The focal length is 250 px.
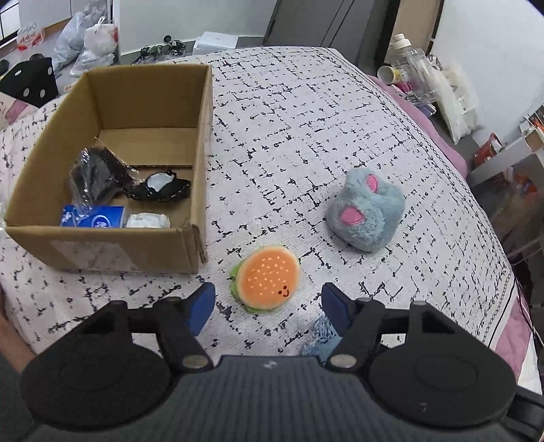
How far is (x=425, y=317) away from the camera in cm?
7.8

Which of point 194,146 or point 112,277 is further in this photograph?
point 194,146

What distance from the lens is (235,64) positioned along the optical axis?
381 millimetres

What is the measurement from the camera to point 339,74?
45.2 cm

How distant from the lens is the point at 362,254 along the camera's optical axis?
263 millimetres

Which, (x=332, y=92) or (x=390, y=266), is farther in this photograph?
(x=332, y=92)

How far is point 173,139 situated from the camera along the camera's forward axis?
0.280 metres

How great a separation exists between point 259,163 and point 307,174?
0.061 metres

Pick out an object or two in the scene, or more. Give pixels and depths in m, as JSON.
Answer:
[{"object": "plush burger", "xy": [265, 276], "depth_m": 0.201}, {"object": "blue tissue pack", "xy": [92, 218], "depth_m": 0.189}, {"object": "white wad", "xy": [145, 220], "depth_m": 0.197}, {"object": "black pouch", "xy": [159, 185], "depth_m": 0.222}, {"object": "cardboard box", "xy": [200, 142], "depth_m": 0.169}]

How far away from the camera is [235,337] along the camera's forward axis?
0.658 ft

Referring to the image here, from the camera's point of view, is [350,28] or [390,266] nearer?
[390,266]

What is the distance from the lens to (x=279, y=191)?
0.940ft

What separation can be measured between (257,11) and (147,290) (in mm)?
1612

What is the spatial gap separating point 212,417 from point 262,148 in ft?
0.997

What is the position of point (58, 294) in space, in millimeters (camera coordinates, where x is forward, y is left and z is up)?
(169, 197, -63)

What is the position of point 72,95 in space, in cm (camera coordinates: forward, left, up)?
(17.5, 20.4, 13.7)

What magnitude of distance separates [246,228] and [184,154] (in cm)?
11.5

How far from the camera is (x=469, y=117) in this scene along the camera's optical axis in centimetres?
64.0
